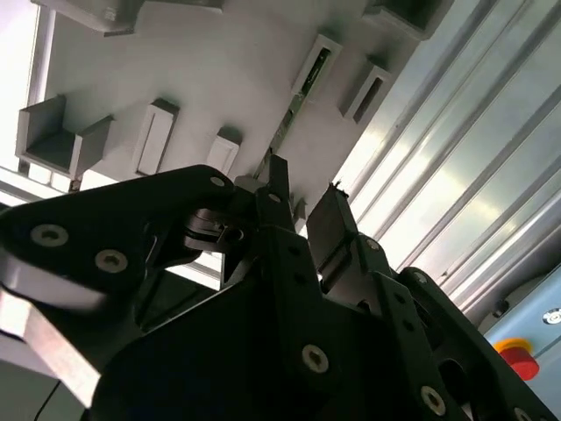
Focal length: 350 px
[request] Estimate the distance between the camera and point <329, 325>. Report lengths in m.
[reply] Estimated at 0.072 m.
[request] Taking depth into account, what's the distance between point <314, 249> and point <219, 107>, in m?
[reply] They're about 0.138 m apart.
[request] Which object has the greater depth, point <432, 216> or point <219, 107>?
[reply] point <432, 216>
